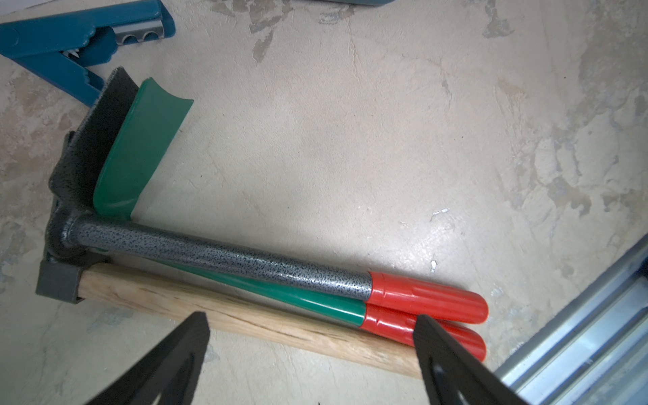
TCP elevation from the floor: 4.8 in
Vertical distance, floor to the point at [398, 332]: 0.9 in
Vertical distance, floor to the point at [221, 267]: 1.7 in
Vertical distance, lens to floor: 8.6 in
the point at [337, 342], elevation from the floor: 0.7 in
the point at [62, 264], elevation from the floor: 1.2 in
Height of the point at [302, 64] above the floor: 0.0 in
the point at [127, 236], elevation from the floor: 2.0 in
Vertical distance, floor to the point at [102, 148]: 2.1 in
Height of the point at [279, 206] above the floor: 0.0 in
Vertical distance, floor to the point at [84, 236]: 2.1 in
